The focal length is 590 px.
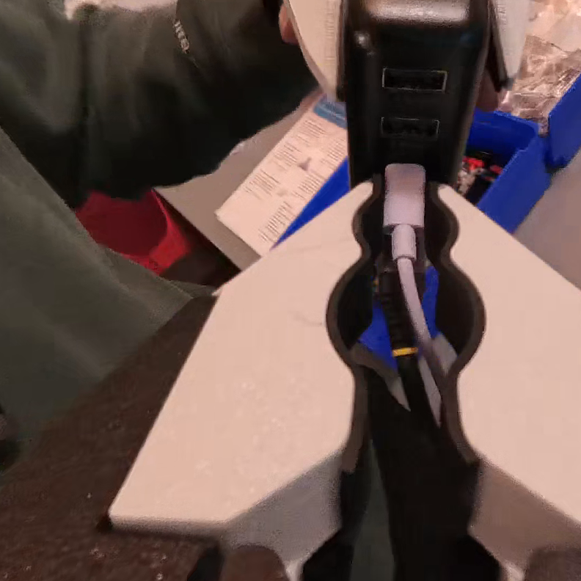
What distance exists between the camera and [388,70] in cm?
11.7

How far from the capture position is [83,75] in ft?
1.32

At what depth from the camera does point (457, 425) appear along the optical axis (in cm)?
7.3

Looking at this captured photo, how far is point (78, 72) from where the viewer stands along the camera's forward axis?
40.1 cm

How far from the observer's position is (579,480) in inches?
2.53

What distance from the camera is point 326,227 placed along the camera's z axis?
0.373 feet

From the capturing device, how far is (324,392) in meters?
0.08
